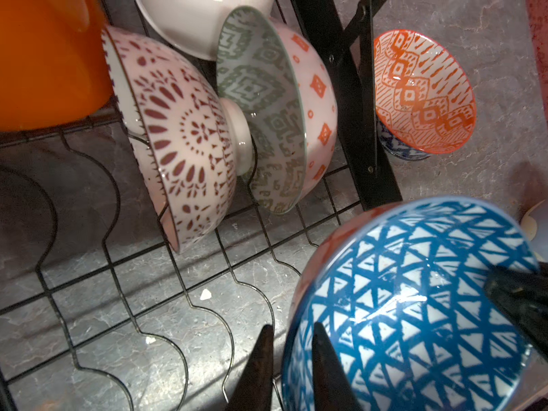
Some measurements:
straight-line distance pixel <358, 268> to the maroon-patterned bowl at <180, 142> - 4 in
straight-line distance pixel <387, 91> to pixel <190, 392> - 13 in
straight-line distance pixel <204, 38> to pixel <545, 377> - 24 in
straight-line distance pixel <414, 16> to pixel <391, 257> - 14 in
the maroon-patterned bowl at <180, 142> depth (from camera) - 4 in
